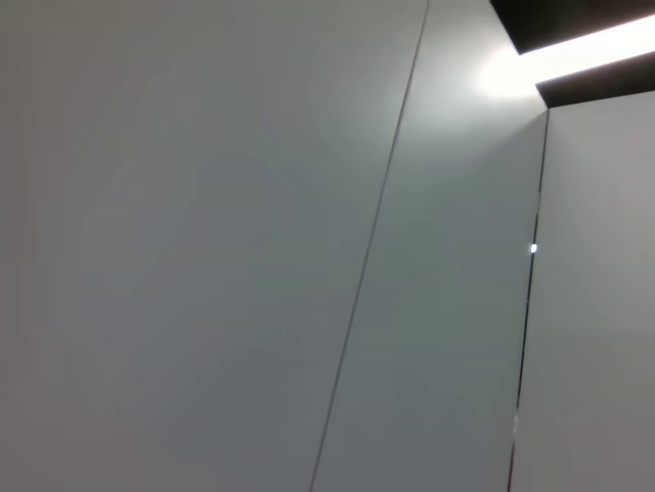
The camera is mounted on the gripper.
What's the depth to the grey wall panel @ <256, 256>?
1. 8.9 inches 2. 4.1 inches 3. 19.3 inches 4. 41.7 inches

3.

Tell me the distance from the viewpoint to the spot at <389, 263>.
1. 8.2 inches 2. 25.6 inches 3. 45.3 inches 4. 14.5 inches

2.

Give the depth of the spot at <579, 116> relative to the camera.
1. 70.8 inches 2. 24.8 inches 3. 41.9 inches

3.

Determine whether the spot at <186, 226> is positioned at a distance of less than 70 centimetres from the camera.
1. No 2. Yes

2.

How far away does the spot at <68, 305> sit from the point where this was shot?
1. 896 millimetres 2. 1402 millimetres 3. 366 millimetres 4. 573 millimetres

3.

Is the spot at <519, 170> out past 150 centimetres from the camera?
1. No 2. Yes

1.

